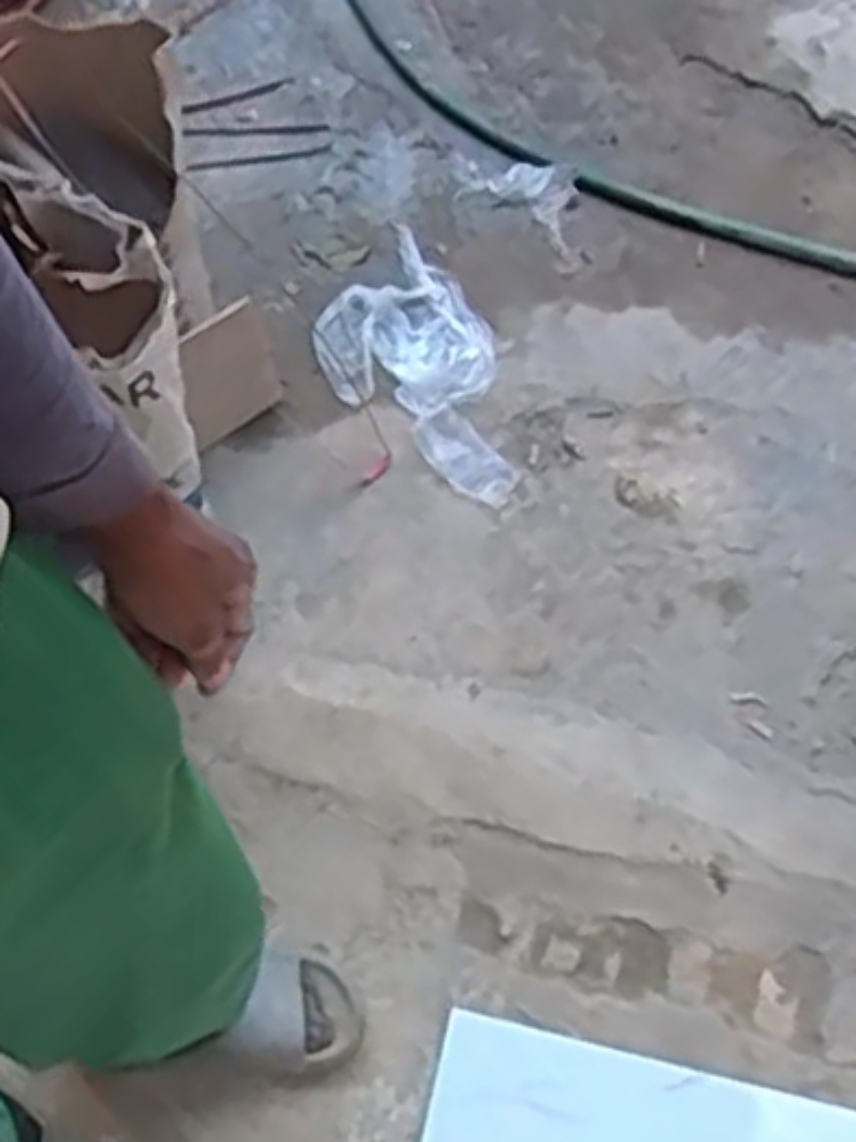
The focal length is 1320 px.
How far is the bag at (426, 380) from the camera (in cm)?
168.3
